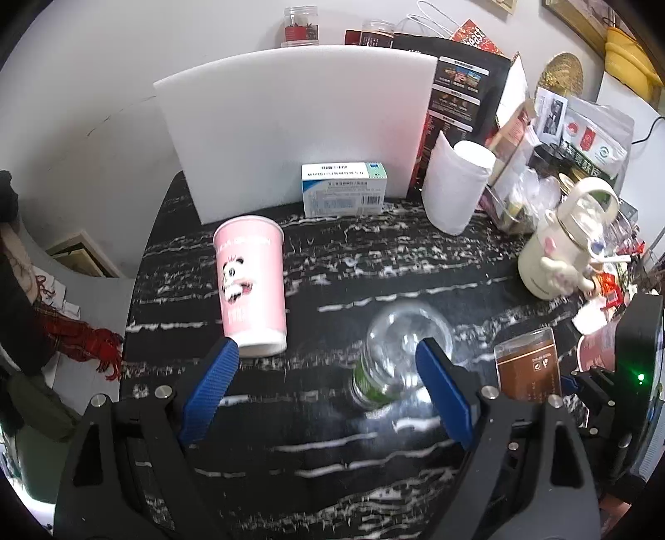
the surface at <277, 77> depth (from camera): 24.1 centimetres
est. distance the surface at <232, 460> to the surface at <444, 315>: 30.3 centimetres
further back: the surface at <264, 110> or the surface at <365, 168>: the surface at <365, 168>
the surface at <444, 315> camera depth: 29.7 centimetres
depth to the surface at <232, 460>: 19.8 centimetres
proximity winner the surface at <481, 403> vs the surface at <260, 374>: the surface at <481, 403>
3D dist the surface at <260, 374> to the surface at <277, 77>: 34.7 centimetres
